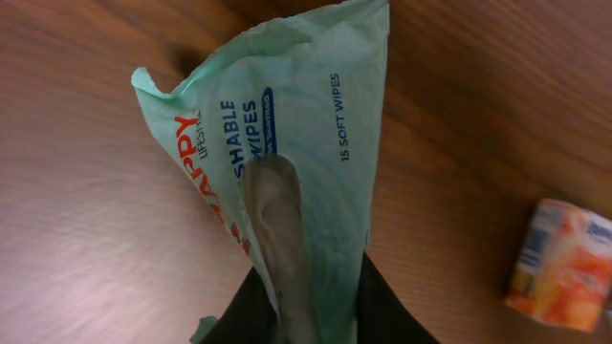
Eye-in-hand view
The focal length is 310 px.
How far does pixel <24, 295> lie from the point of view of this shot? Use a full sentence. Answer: The camera sees pixel <24, 295> at a depth of 11.5 cm.
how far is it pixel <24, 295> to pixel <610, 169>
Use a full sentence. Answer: The segment joining pixel <24, 295> and pixel <610, 169> has a length of 37.8 cm.
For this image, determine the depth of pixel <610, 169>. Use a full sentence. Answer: Pixel <610, 169> sits 24.7 cm from the camera.
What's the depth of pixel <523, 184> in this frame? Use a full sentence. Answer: From the viewpoint of this photo, pixel <523, 184> is 21.0 cm away.
